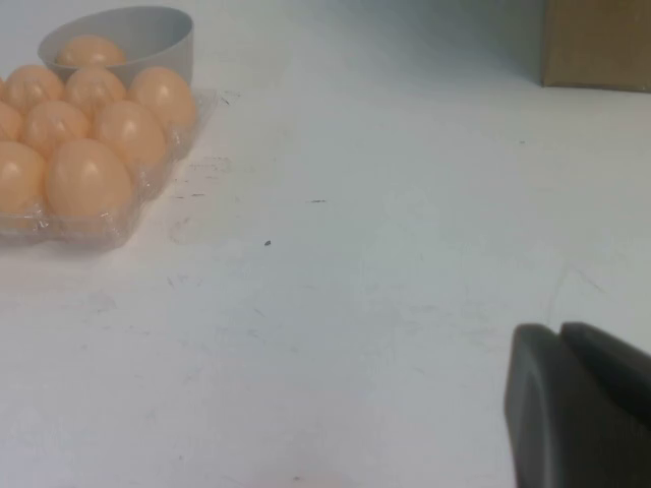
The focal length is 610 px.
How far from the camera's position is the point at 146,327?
1.012 ft

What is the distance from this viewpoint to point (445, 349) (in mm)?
278

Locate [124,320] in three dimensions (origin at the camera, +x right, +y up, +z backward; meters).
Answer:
(-0.098, -0.036, -0.314)

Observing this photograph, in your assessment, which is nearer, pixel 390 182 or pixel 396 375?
pixel 396 375

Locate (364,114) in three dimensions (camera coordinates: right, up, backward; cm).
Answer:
(3.4, 9.9, -44.6)

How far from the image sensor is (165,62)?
1.531ft

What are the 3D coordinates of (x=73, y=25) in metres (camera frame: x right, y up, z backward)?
(-0.205, 0.190, -0.522)

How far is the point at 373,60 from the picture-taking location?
50.9 cm

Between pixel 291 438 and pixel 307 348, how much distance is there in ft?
0.156

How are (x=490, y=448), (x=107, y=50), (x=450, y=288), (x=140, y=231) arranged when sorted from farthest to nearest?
(x=107, y=50) > (x=140, y=231) > (x=450, y=288) > (x=490, y=448)

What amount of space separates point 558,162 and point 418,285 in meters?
0.138

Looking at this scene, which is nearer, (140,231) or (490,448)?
(490,448)

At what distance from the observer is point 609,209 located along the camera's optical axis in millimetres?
339

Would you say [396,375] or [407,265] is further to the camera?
[407,265]

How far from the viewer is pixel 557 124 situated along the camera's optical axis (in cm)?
40.9

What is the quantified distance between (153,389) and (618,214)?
258mm

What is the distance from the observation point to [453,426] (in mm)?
248

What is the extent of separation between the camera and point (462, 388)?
261mm

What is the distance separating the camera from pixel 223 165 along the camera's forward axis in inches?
16.28

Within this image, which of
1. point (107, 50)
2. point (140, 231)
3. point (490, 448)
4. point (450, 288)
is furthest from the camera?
point (107, 50)

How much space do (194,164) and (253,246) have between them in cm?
10.3

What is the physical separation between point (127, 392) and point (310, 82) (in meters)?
0.302
